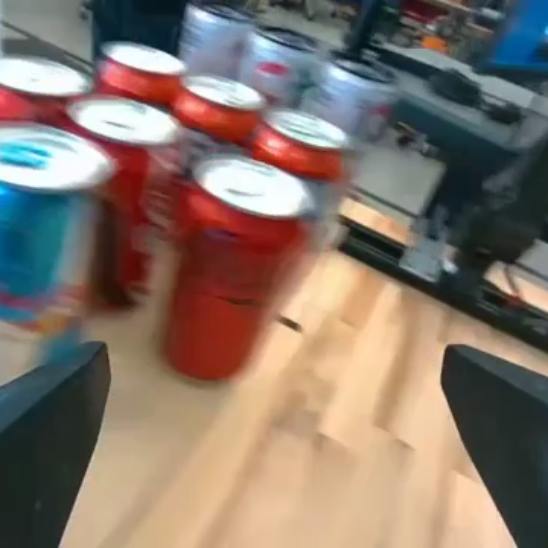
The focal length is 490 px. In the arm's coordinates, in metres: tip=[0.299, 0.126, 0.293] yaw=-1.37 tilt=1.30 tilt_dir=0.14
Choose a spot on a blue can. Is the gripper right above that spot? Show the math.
Blue can: pixel (23, 229)
Where the gripper would land: below the image
Offset right in the image ≈ -0.084 m
Offset up in the image ≈ 0.084 m
Image right, in the arm's axes = (cos(yaw), sin(yaw)) = (cos(-1.37), sin(-1.37)) = (0.199, -0.980)
Image up, in the arm's axes = (-sin(yaw), cos(yaw)) = (0.980, 0.199)
Move = offset right × image right + offset up × image up = -0.084 × (0.199, -0.980) + 0.084 × (0.980, 0.199) = (0.066, 0.099) m
Goal = tip + move = (0.299, 0.126) + (0.066, 0.099) = (0.365, 0.225) m
Length of the move = √(0.066² + 0.099²) = 0.119 m
Lined up (within 0.02 m)? 0.119 ≥ 0.02, so no
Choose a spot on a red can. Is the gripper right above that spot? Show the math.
Red can: pixel (236, 267)
Where the gripper would land: below the image
Offset right in the image ≈ 0.004 m
Offset up in the image ≈ 0.120 m
Image right, in the arm's axes = (cos(yaw), sin(yaw)) = (cos(-1.37), sin(-1.37)) = (0.199, -0.980)
Image up, in the arm's axes = (-sin(yaw), cos(yaw)) = (0.980, 0.199)
Move = offset right × image right + offset up × image up = 0.004 × (0.199, -0.980) + 0.120 × (0.980, 0.199) = (0.118, 0.020) m
Goal = tip + move = (0.299, 0.126) + (0.118, 0.020) = (0.417, 0.146) m
Length of the move = √(0.118² + 0.020²) = 0.120 m
Lined up (within 0.02 m)? 0.120 ≥ 0.02, so no
